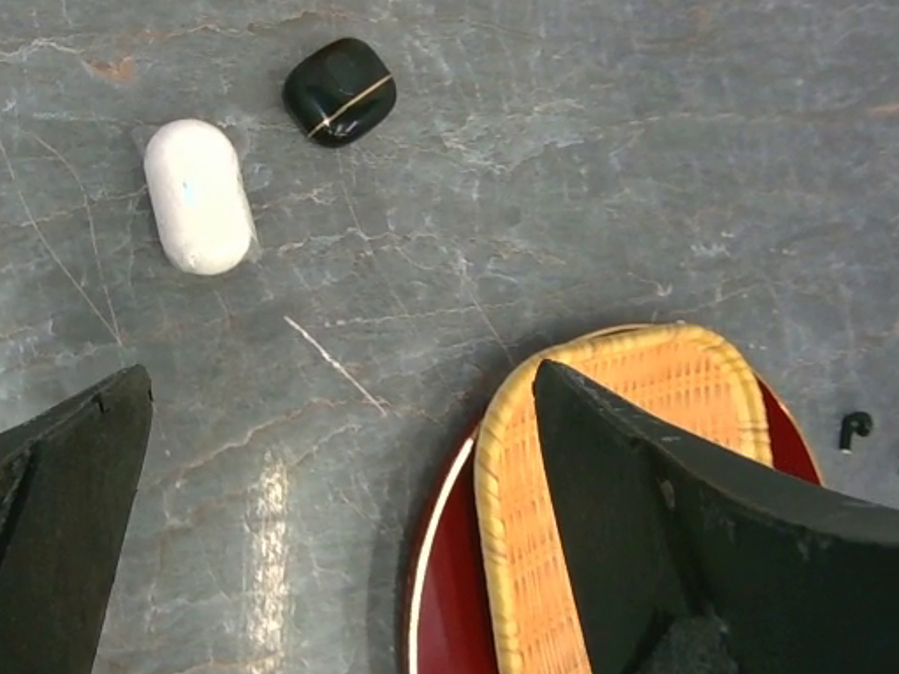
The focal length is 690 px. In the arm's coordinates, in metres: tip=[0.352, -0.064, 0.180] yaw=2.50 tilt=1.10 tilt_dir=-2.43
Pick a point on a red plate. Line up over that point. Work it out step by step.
Red plate: pixel (447, 644)
Spot straight below the gripper: (197, 394)
Error right in the picture ≈ 0.124 m
Error up in the picture ≈ -0.119 m
Picture right, in the arm's axes = (cos(yaw), sin(yaw)) = (cos(2.50), sin(2.50)) = (-0.801, 0.598)
Picture up, in the arm's axes = (-sin(yaw), cos(yaw)) = (-0.598, -0.801)
Move = error right × picture right + error up × picture up = 0.124 × (-0.801, 0.598) + (-0.119) × (-0.598, -0.801) = (-0.028, 0.169) m
Target = tip + move = (0.352, -0.064) + (-0.028, 0.169) = (0.324, 0.105) m
Length of the move = √((-0.028)² + 0.169²) = 0.171 m
Lined up already (within 0.02 m)? 0.171 ≥ 0.02, so no
